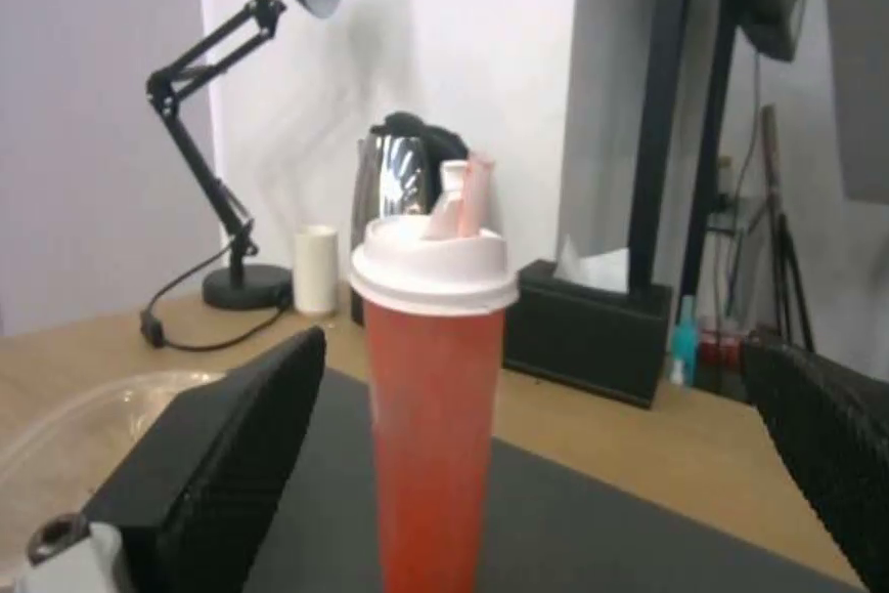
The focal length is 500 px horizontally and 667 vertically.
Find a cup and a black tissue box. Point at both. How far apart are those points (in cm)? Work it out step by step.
Cup: at (316, 243), depth ~ 74.7 cm
Black tissue box: at (582, 337), depth ~ 61.6 cm
Gap across the image ~ 39.2 cm
Depth gap = 74.7 - 61.6 = 13.1 cm
Distance = sqrt(gap across the image**2 + depth gap**2) = sqrt(39.2**2 + 13.1**2) = 41.3 cm
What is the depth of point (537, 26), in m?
0.687
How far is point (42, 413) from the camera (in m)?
0.498
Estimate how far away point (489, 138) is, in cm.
76.3
